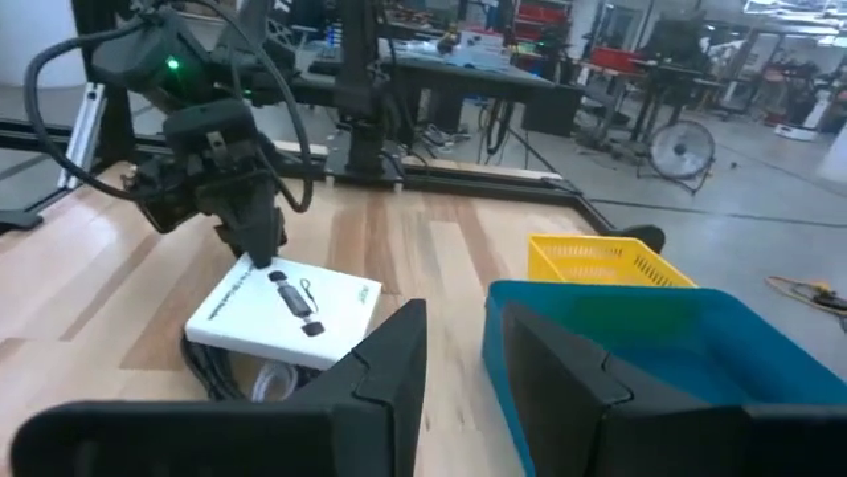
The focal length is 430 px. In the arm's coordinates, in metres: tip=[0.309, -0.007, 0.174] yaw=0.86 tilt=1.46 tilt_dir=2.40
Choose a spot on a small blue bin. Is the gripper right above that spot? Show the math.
Small blue bin: at (683, 331)
Where the gripper would land: below the picture
Error right in the picture ~ 0.288 m
Error up in the picture ~ 0.254 m
Picture right, in the arm's axes = (cos(yaw), sin(yaw)) = (cos(0.86), sin(0.86)) = (0.652, 0.758)
Picture up, in the arm's axes = (-sin(yaw), cos(yaw)) = (-0.758, 0.652)
Move = error right * picture right + error up * picture up = 0.288 * (0.652, 0.758) + 0.254 * (-0.758, 0.652) = (-0.005, 0.384) m
New position = tip + move = (0.309, -0.007) + (-0.005, 0.384) = (0.304, 0.377) m
Length of the move = sqrt((-0.005)**2 + 0.384**2) = 0.384 m
Lined up (within 0.02 m)? 0.384 >= 0.02, so no
